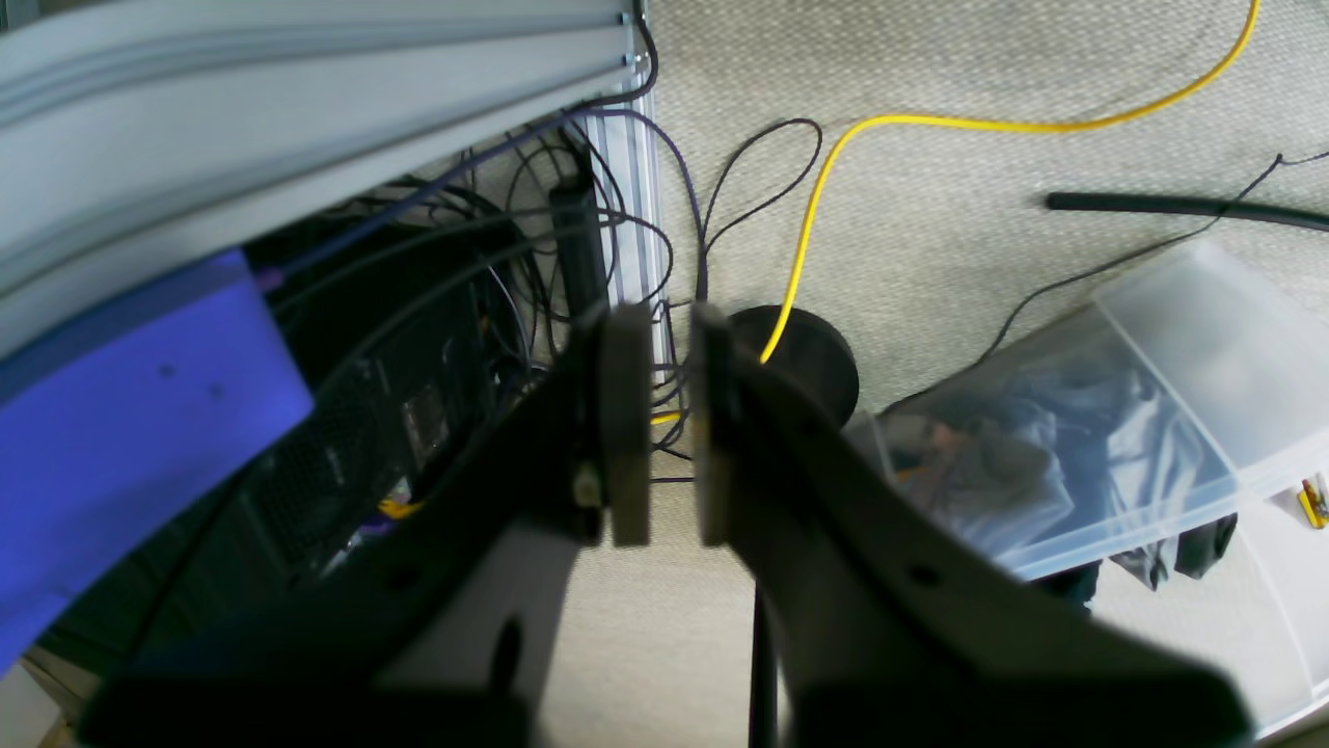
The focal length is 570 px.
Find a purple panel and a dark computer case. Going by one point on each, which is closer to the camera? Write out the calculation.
Purple panel: pixel (113, 416), depth ≈ 11.2 cm
Dark computer case: pixel (353, 437), depth ≈ 47.5 cm
Compare the depths: 11.2 < 47.5
Answer: purple panel
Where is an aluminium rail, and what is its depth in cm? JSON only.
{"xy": [313, 113], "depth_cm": 17.9}
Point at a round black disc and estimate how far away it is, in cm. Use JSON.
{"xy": [804, 359], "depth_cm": 70.7}
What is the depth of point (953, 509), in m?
0.56
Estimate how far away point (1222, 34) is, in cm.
49.4
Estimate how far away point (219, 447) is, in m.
0.13
